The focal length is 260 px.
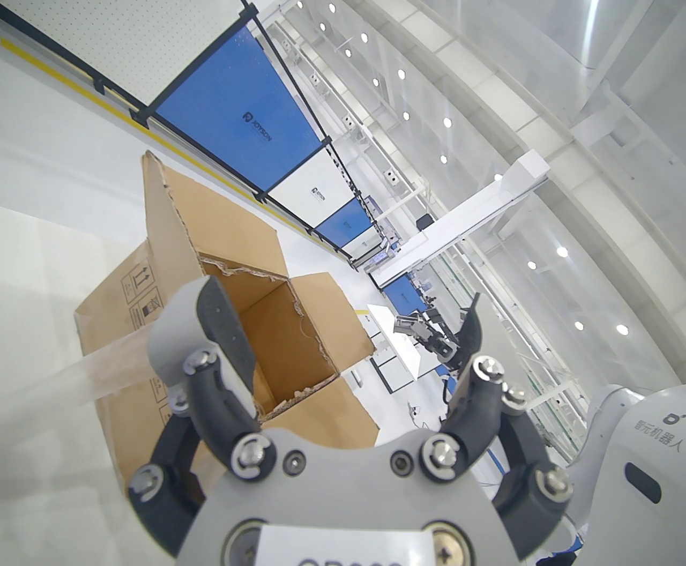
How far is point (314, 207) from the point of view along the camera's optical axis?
12.098ft

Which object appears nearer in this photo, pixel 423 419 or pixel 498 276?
pixel 423 419

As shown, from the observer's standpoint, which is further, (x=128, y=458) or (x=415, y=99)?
(x=415, y=99)

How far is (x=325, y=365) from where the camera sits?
1.641 ft

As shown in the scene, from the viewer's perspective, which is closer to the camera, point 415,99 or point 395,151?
point 415,99

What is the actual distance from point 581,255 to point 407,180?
13.796 ft

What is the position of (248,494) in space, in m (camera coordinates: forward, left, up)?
(0.054, 0.022, -0.047)

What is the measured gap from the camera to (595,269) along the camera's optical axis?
15.238 feet

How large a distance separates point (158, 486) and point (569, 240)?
6.486 metres

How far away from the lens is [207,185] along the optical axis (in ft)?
7.063

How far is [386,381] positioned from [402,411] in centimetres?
39.0

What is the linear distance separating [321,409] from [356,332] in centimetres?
23.9

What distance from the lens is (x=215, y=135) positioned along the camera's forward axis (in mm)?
2164

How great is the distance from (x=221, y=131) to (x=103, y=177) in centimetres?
120.2

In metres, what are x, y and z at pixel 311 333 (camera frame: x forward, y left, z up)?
(0.512, 0.072, -0.100)

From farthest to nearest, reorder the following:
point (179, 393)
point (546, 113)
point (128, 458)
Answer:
point (546, 113), point (128, 458), point (179, 393)

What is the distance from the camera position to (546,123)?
13.990ft

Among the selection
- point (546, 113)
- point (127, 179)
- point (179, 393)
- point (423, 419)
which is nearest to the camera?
point (179, 393)

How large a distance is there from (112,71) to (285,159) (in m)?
1.521

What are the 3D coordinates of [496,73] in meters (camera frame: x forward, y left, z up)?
(4.394, -2.690, 3.837)

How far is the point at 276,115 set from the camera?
2.263m

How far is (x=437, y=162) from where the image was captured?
6433 millimetres

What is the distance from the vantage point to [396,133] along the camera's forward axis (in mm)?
6727
